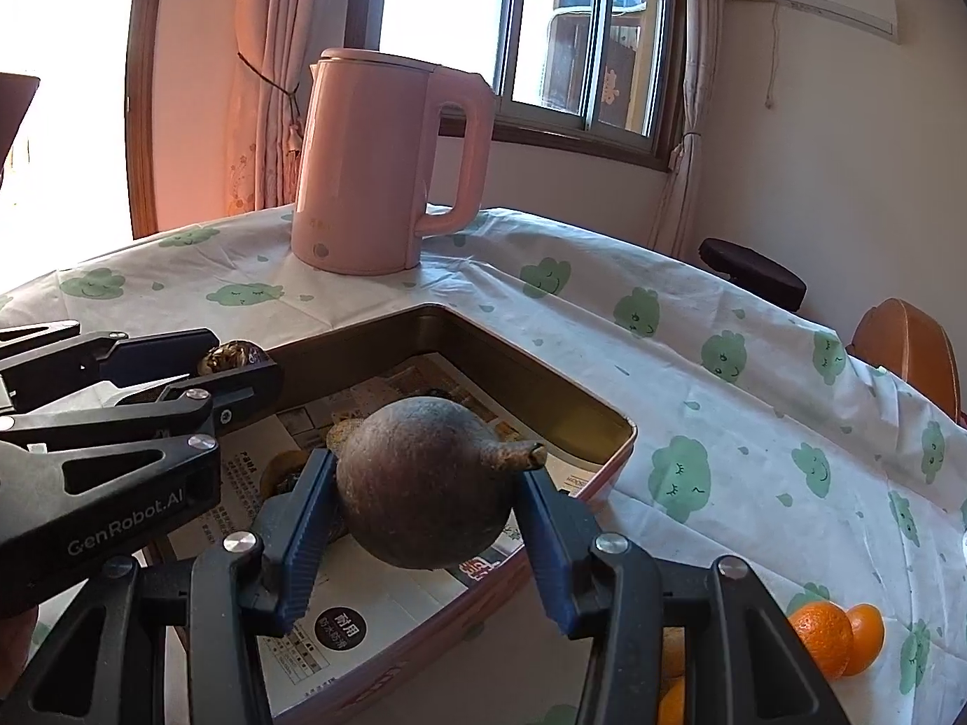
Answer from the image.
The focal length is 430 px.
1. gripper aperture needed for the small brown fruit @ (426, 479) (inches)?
1.8 inches or so.
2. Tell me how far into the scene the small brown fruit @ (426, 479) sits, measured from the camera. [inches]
That's 3.7 inches.
